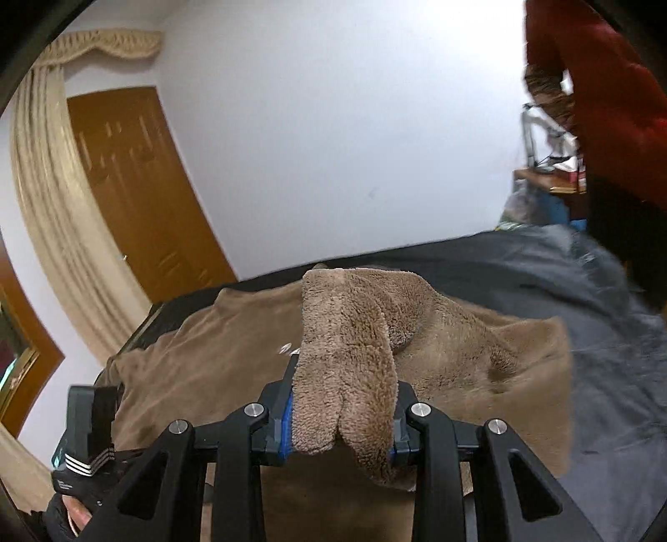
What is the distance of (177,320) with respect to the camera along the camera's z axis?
65.1cm

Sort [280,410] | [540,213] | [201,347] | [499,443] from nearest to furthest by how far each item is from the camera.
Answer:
[499,443] → [280,410] → [201,347] → [540,213]

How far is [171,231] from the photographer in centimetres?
147.4

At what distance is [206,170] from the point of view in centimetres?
155.0

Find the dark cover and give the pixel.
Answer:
(584, 292)

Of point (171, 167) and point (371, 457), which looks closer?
point (371, 457)

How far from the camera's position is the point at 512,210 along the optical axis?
126.8 centimetres

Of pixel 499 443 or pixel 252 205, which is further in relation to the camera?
pixel 252 205

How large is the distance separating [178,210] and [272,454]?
6.376ft

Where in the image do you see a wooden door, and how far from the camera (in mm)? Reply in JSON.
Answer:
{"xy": [138, 188], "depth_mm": 1188}

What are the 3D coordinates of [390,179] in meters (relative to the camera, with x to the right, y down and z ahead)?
(0.326, -0.656, 1.398)

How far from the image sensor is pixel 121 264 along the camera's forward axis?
3.124 feet

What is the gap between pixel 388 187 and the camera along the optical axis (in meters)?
1.432

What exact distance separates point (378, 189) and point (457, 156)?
53.5 centimetres

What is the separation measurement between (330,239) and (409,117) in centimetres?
94.2

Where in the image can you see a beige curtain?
(54,217)

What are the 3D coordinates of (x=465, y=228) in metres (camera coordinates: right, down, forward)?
(0.846, -0.397, 1.485)

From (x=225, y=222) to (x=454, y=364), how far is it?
193.6 cm

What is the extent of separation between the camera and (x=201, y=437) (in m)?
0.062

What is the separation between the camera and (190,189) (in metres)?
1.649
